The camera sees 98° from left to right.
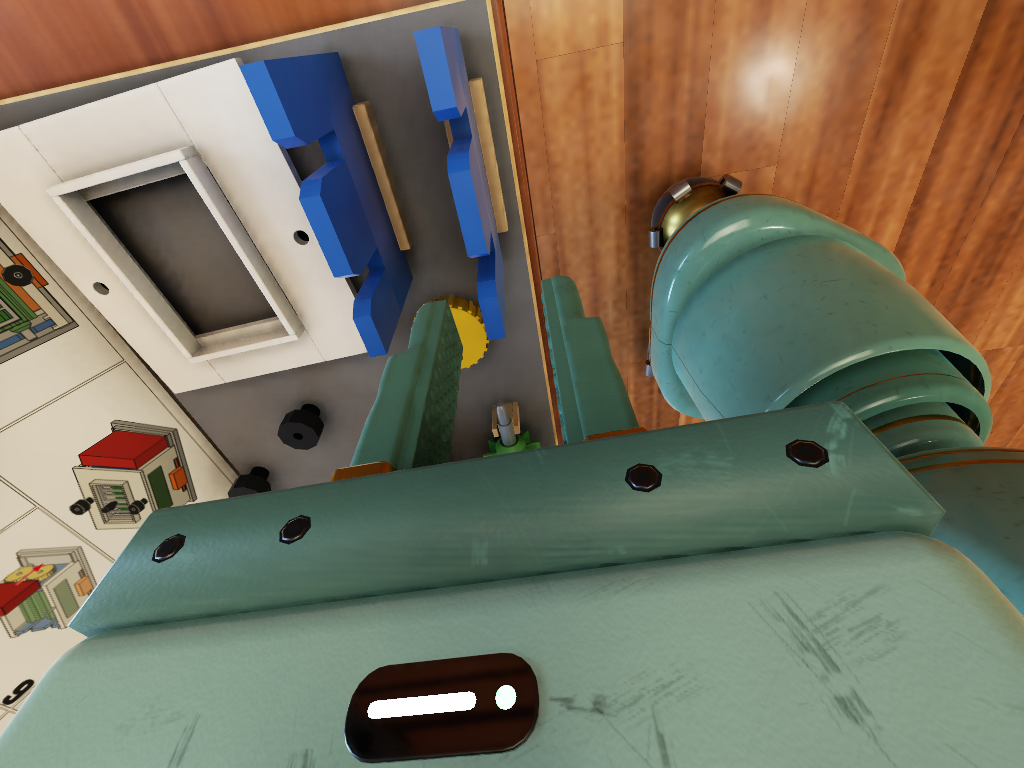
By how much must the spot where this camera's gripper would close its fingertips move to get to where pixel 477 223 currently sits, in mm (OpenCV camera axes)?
(-9, -37, 17)

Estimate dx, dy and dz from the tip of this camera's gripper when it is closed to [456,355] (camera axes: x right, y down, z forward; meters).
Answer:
(-0.014, 0.014, -0.006)

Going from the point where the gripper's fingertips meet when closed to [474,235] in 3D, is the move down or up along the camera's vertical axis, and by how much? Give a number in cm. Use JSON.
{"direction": "up", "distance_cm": 3.4}

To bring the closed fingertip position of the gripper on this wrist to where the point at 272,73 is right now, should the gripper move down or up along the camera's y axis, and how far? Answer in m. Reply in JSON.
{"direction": "up", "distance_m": 0.074}

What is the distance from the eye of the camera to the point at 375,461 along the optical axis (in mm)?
91

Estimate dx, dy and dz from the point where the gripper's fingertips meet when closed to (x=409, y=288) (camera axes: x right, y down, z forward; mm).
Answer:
(-59, -36, 124)

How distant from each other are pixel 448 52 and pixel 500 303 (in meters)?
0.09

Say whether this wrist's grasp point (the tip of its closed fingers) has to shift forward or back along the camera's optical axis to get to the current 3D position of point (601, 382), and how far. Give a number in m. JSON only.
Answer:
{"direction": "back", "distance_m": 0.055}

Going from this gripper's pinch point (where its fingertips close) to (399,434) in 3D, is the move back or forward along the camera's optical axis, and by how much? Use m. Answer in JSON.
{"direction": "back", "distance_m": 0.055}

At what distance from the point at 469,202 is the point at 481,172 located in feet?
0.17

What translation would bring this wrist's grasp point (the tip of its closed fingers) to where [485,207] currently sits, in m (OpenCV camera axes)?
(-0.008, -0.055, 0.046)

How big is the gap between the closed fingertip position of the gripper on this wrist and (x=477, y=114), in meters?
0.12

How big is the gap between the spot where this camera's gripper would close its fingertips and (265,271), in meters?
0.17

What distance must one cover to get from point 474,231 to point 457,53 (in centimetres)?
7.2

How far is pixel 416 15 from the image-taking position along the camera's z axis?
195mm

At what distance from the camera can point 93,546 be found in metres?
0.31

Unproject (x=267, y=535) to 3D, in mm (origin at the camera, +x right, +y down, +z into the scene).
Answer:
(-36, 22, 65)

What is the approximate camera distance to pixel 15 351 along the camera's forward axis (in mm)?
257

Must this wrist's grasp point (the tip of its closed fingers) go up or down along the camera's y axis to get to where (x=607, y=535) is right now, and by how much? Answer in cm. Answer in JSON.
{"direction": "down", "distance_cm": 4.2}

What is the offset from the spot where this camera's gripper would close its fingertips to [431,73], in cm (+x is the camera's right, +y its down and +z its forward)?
(-2.1, -7.4, -1.2)
